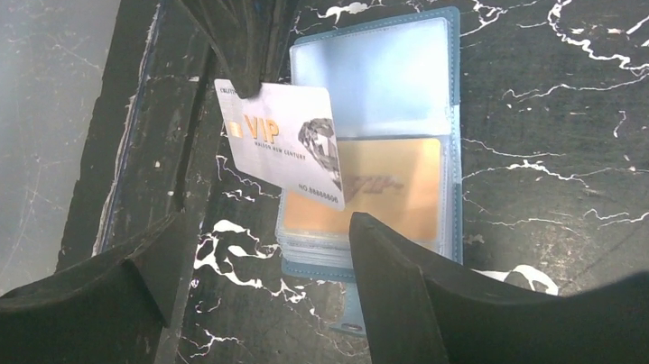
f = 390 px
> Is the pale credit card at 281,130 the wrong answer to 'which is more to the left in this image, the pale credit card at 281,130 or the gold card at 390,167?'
no
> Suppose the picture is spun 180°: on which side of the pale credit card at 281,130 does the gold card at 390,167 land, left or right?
left
